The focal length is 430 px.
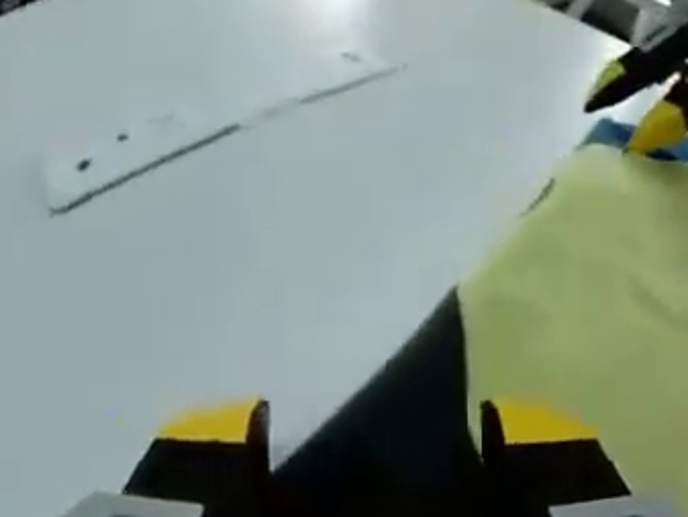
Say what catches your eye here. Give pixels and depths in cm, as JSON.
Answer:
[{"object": "long white strip", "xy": [201, 117], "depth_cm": 26.3}, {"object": "large white table", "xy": [109, 291], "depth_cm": 17.3}]

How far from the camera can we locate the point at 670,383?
0.148 m

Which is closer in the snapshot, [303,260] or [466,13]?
[303,260]

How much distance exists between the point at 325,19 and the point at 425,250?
317 millimetres

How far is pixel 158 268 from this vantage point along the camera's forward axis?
0.184 m

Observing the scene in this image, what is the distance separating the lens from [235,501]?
73mm

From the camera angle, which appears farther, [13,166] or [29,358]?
[13,166]

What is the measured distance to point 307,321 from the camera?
174 millimetres

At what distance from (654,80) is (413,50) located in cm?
21.7

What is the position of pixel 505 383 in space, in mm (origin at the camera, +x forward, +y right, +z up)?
(145, 58, -46)

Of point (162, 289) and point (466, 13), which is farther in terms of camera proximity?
point (466, 13)

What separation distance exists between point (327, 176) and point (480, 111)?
142 millimetres

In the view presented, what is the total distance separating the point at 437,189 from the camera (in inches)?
9.20

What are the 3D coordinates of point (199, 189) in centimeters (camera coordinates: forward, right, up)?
(22.0, -7.8, 3.6)

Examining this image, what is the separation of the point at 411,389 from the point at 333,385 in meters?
0.029

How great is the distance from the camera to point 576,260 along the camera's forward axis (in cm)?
18.5

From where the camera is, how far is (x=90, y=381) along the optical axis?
0.145 m

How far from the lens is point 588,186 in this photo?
222 millimetres
